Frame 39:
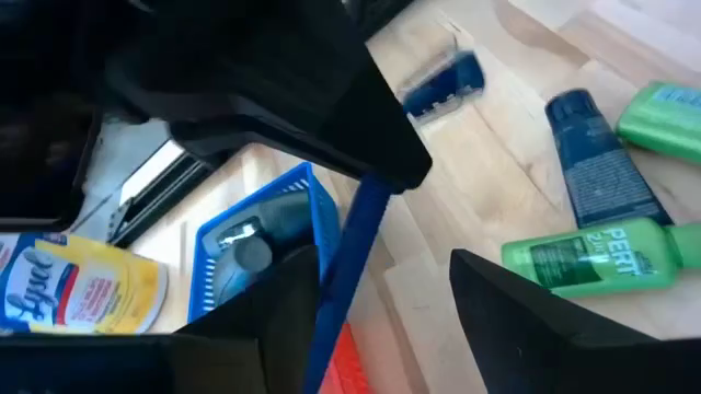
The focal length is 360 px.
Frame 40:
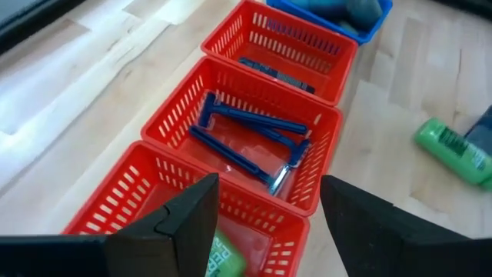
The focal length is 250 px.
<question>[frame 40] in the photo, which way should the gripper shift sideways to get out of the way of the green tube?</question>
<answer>Left.</answer>
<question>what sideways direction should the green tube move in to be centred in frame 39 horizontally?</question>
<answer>Left.</answer>
